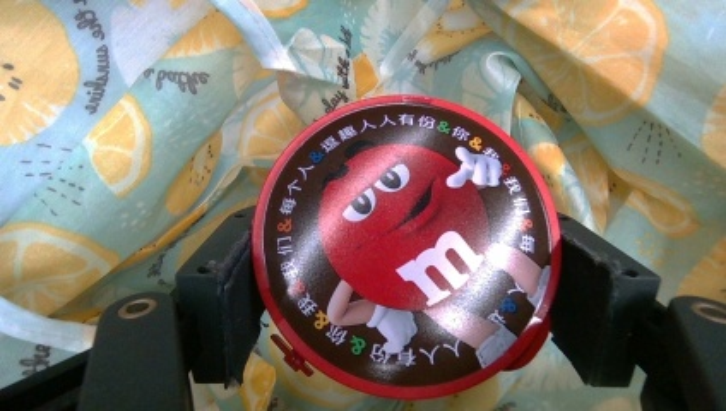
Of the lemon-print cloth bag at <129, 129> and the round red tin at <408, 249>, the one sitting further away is the lemon-print cloth bag.
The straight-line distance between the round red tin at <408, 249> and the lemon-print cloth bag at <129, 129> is 80 millimeters.
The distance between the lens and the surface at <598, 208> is 144 millimeters.
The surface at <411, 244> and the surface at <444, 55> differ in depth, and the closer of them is the surface at <411, 244>.
